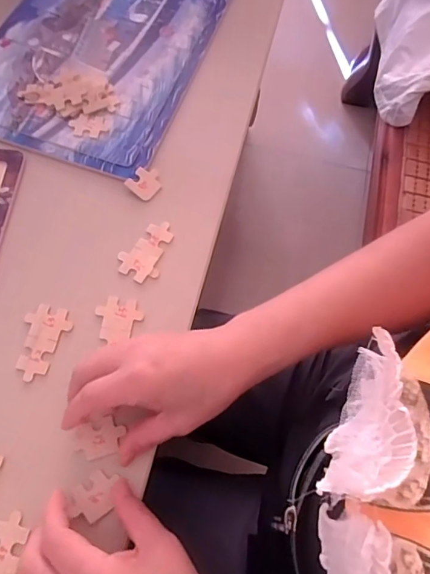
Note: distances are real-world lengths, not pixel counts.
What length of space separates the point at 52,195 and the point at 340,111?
959 mm

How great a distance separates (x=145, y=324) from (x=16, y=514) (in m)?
0.161

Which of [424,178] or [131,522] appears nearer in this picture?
[131,522]

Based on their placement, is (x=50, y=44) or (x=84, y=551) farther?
(x=50, y=44)

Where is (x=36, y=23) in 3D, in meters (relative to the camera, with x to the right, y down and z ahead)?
(-0.194, -0.287, 0.493)

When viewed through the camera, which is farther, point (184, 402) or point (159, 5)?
point (159, 5)

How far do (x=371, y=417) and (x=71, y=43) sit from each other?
0.470 meters

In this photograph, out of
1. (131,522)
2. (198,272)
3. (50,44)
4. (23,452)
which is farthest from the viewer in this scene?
(50,44)

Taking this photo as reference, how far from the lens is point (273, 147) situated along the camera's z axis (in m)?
1.125

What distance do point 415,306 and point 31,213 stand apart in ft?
1.072

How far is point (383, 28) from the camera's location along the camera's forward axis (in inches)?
31.44

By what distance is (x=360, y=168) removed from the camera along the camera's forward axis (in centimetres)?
111.5

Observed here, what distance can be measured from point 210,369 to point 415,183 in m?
0.498

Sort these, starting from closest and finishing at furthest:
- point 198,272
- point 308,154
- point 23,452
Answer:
1. point 23,452
2. point 198,272
3. point 308,154

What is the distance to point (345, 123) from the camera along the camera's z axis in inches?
45.64

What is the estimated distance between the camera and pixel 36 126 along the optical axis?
44.2cm

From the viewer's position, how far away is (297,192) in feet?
4.005

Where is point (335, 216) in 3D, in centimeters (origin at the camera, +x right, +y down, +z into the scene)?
(32.6, -19.2, 126.5)

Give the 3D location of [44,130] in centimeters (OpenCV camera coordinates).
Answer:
(-16.5, -15.2, 44.1)

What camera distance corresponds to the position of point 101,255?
1.317 feet

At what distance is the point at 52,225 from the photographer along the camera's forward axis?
40.8 cm

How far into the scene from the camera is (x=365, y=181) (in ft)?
3.707

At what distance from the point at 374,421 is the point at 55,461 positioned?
0.740 feet
